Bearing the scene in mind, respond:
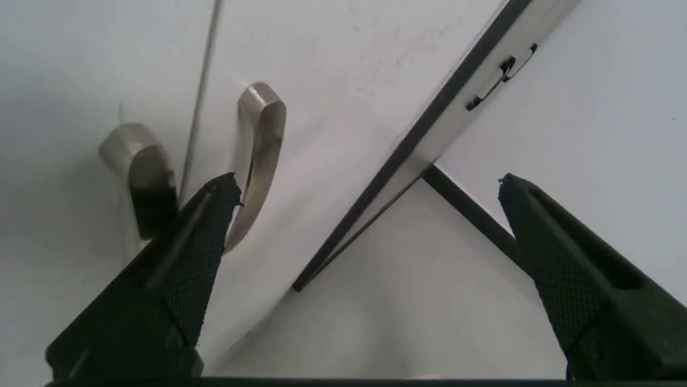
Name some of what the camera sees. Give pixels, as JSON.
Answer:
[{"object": "curved handle", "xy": [260, 151]}]

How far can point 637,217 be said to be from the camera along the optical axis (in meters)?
0.90

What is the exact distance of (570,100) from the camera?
33.82 inches

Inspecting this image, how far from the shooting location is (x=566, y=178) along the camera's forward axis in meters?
0.94

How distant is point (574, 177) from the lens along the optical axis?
0.93 metres
